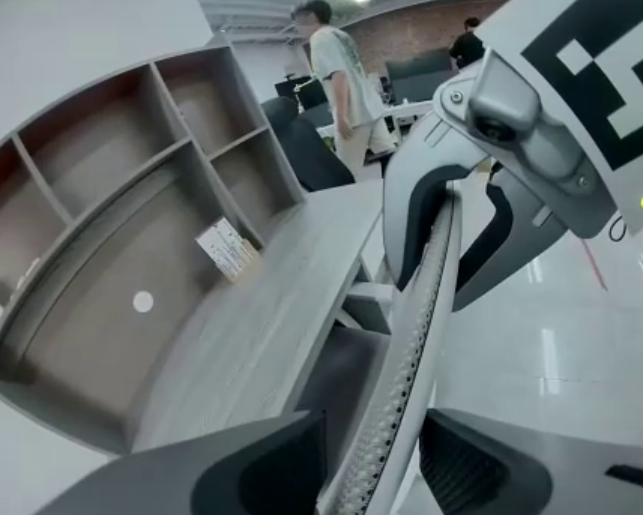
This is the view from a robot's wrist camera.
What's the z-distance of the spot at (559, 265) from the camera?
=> 830 mm
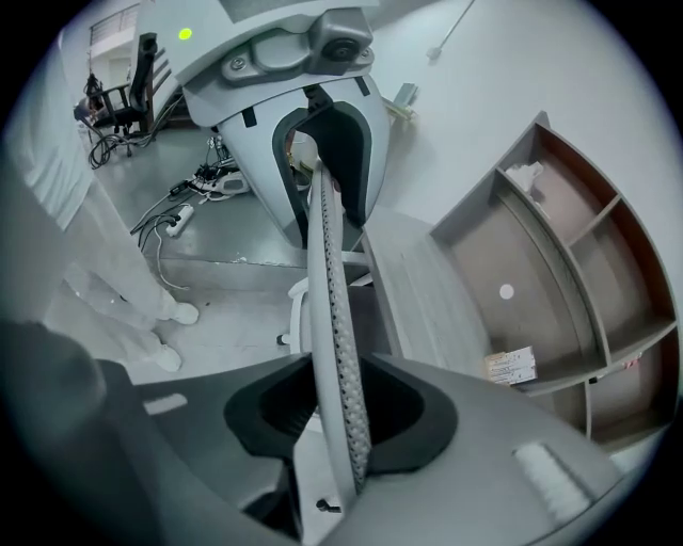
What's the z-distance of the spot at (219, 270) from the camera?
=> 669 mm
